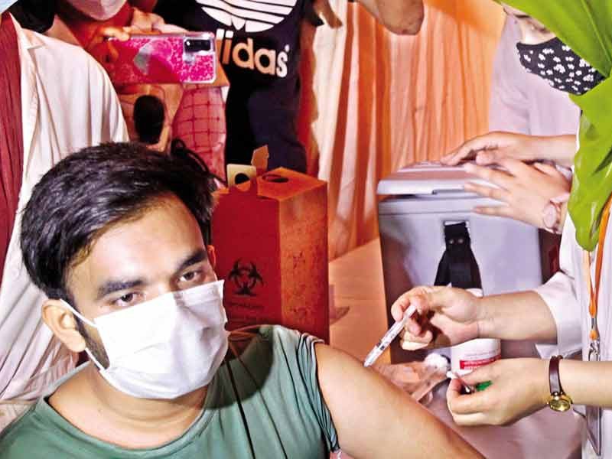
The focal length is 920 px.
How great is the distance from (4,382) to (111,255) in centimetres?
51

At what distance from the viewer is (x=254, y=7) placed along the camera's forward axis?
2.34 meters

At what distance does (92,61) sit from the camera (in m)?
2.14

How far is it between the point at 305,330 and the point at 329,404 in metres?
0.60

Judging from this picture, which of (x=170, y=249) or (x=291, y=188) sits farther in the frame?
(x=291, y=188)

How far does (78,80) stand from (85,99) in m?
0.05

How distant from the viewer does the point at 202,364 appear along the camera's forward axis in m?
1.72

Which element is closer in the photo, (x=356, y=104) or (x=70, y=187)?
(x=70, y=187)

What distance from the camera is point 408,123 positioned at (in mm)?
2496

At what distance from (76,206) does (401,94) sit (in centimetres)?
109

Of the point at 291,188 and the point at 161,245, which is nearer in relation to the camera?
the point at 161,245

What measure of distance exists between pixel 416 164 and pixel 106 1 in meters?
0.91

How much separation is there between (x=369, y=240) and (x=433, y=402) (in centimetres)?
47

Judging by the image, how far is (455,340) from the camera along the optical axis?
2.25 metres

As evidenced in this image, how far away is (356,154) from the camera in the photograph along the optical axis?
2.48 meters

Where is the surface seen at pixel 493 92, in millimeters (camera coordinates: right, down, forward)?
(497, -363, 2457)

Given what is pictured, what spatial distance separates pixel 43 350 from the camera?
6.77 ft

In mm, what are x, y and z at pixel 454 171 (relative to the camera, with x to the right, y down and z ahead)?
(394, -154, 2461)

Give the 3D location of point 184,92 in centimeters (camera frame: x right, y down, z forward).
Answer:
(-30, -34, 229)

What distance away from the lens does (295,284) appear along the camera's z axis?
2424mm

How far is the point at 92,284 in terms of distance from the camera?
172cm
